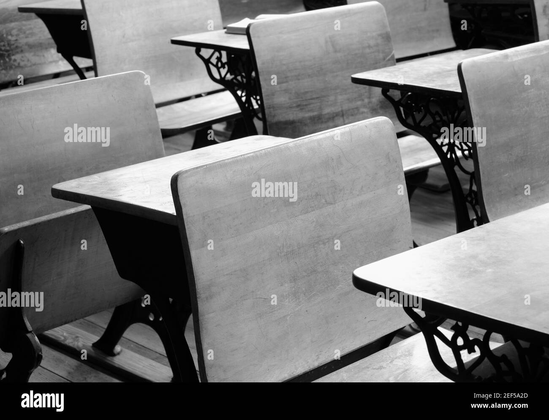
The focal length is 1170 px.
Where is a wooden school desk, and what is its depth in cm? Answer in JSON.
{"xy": [150, 228], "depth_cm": 242.7}
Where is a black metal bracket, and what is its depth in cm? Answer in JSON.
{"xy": [446, 150], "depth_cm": 342.5}
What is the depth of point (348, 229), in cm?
234.0
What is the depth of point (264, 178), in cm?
221.6
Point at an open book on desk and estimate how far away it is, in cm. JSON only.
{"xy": [245, 22], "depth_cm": 415.3}
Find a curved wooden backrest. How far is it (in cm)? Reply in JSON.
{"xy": [290, 251], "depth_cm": 226.0}
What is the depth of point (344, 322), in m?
2.355
